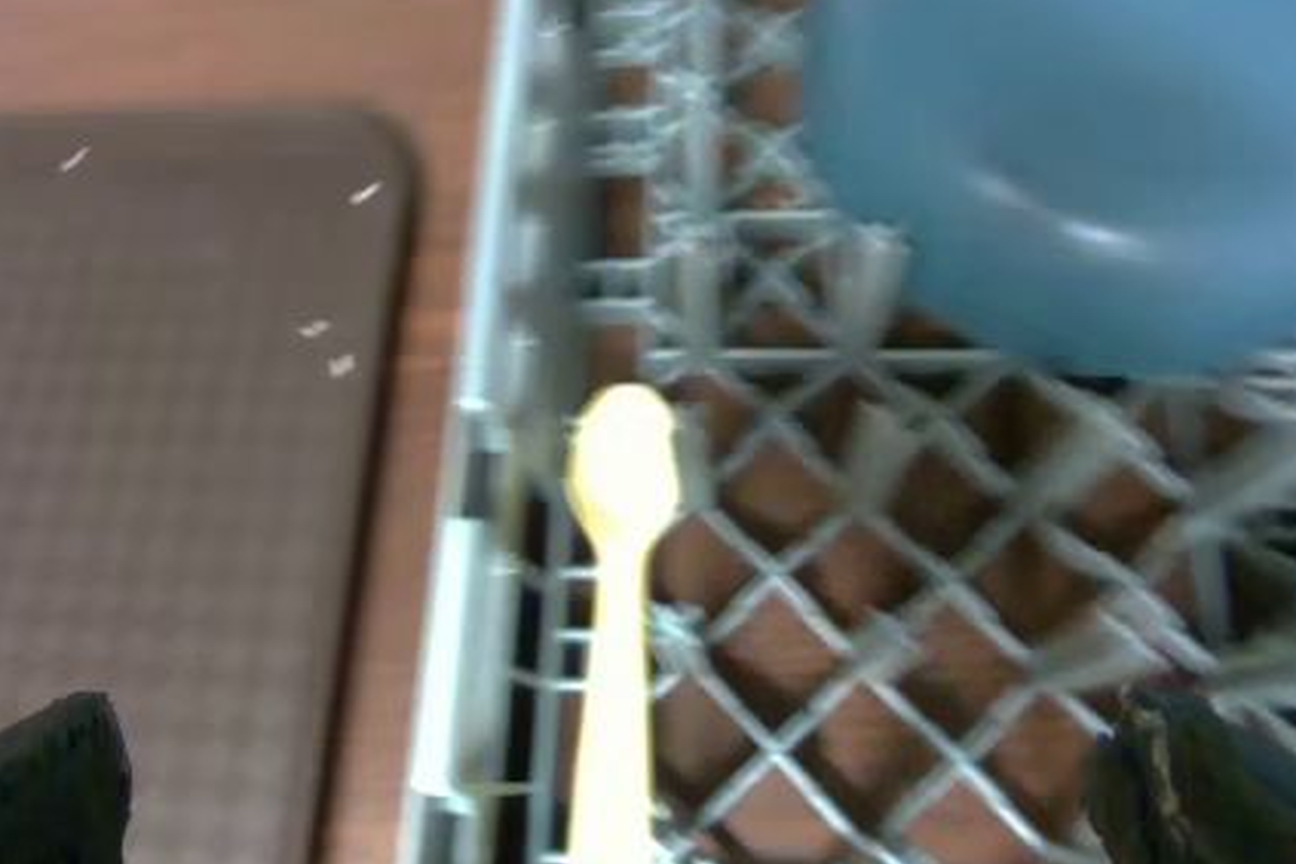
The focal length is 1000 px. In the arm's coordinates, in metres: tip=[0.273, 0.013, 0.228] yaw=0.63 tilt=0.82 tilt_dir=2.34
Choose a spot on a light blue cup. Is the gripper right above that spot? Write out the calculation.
Light blue cup: pixel (1162, 65)
Spot straight below the gripper: (708, 803)
Gap right in the image ~ 0.130 m
Gap up in the image ~ 0.180 m
Image right, in the arm's axes = (cos(yaw), sin(yaw)) = (cos(0.63), sin(0.63)) = (0.808, 0.589)
Image up, in the arm's axes = (-sin(yaw), cos(yaw)) = (-0.589, 0.808)
Move = gap right * image right + gap up * image up = 0.130 * (0.808, 0.589) + 0.180 * (-0.589, 0.808) = (-0.001, 0.222) m
Goal = tip + move = (0.273, 0.013) + (-0.001, 0.222) = (0.272, 0.235) m
Distance to move = sqrt((-0.001)**2 + 0.222**2) = 0.222 m
Lined up (within 0.02 m)? 0.222 >= 0.02, so no
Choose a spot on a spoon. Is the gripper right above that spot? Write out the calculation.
Spoon: pixel (623, 482)
Spot straight below the gripper: (708, 803)
Gap right in the image ~ -0.023 m
Gap up in the image ~ 0.096 m
Image right, in the arm's axes = (cos(yaw), sin(yaw)) = (cos(0.63), sin(0.63)) = (0.808, 0.589)
Image up, in the arm's axes = (-sin(yaw), cos(yaw)) = (-0.589, 0.808)
Move = gap right * image right + gap up * image up = -0.023 * (0.808, 0.589) + 0.096 * (-0.589, 0.808) = (-0.075, 0.064) m
Goal = tip + move = (0.273, 0.013) + (-0.075, 0.064) = (0.198, 0.077) m
Distance to move = sqrt((-0.075)**2 + 0.064**2) = 0.099 m
Lined up (within 0.02 m)? 0.099 >= 0.02, so no
